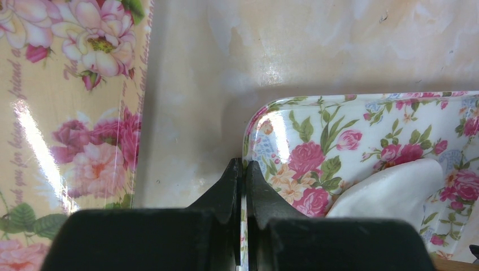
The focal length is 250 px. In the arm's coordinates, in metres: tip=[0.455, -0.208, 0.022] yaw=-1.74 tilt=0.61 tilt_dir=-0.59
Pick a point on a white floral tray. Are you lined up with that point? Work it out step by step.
White floral tray: pixel (323, 139)
Spot straight below the gripper: (242, 165)
Gap right in the picture ≈ 0.055 m
Gap up in the picture ≈ 0.012 m
Picture right, in the arm's axes = (cos(yaw), sin(yaw)) = (cos(-1.74), sin(-1.74)) = (-0.168, -0.986)
Picture up, in the arm's axes = (-sin(yaw), cos(yaw)) = (0.986, -0.168)
Move = gap right · picture right + gap up · picture up = 0.055 · (-0.168, -0.986) + 0.012 · (0.986, -0.168) = (0.003, -0.056) m
Target = tip + move = (0.455, -0.208) + (0.003, -0.056) = (0.458, -0.264) m
Distance to move = √(0.003² + (-0.056)²) = 0.056 m
Lined up (within 0.02 m)? 0.056 ≥ 0.02, so no
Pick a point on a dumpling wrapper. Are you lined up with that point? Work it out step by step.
Dumpling wrapper: pixel (390, 196)
Spot straight below the gripper: (242, 165)
Gap right in the picture ≈ 0.116 m
Gap up in the picture ≈ -0.038 m
Picture right, in the arm's axes = (cos(yaw), sin(yaw)) = (cos(-1.74), sin(-1.74)) = (-0.168, -0.986)
Picture up, in the arm's axes = (-sin(yaw), cos(yaw)) = (0.986, -0.168)
Move = gap right · picture right + gap up · picture up = 0.116 · (-0.168, -0.986) + (-0.038) · (0.986, -0.168) = (-0.057, -0.108) m
Target = tip + move = (0.455, -0.208) + (-0.057, -0.108) = (0.398, -0.316) m
Distance to move = √((-0.057)² + (-0.108)²) = 0.122 m
Lined up (within 0.02 m)? 0.122 ≥ 0.02, so no
